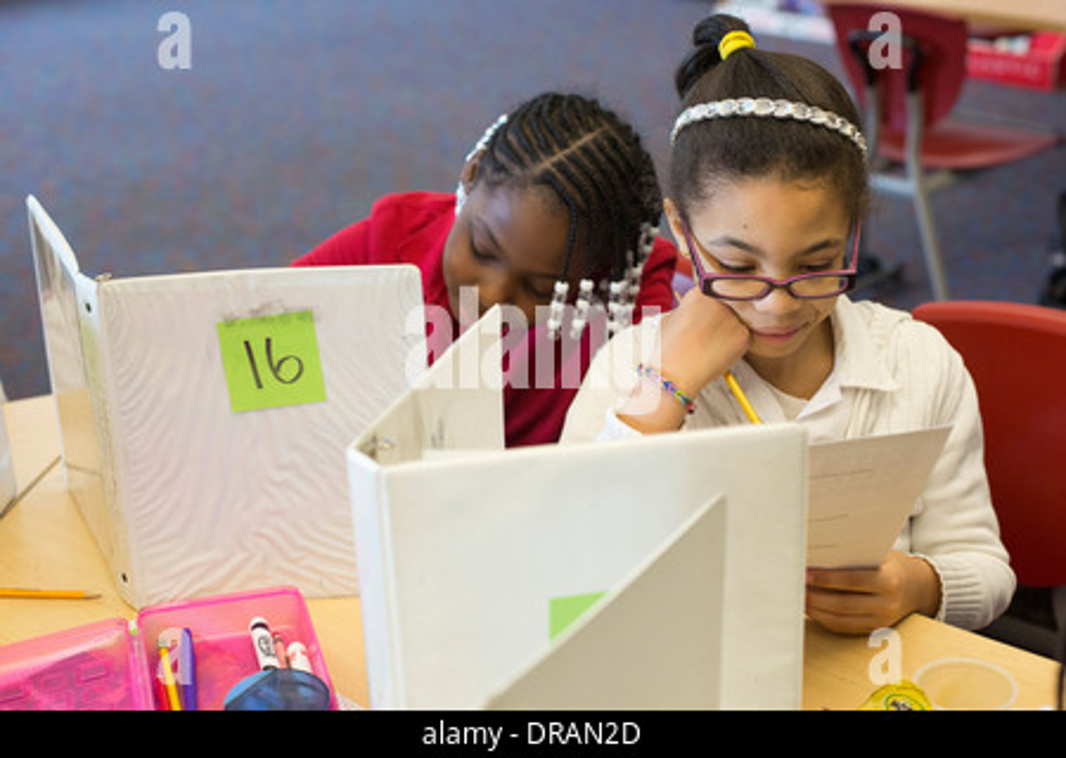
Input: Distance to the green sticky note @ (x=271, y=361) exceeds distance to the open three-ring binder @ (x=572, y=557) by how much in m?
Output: 0.32
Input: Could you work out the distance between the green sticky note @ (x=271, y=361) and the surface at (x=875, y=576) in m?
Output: 0.48
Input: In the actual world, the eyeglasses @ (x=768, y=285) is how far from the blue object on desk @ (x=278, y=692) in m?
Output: 0.47
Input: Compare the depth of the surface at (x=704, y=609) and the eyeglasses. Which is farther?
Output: eyeglasses
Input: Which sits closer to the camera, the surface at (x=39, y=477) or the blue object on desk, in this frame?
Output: blue object on desk
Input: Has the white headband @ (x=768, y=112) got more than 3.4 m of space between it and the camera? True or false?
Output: false
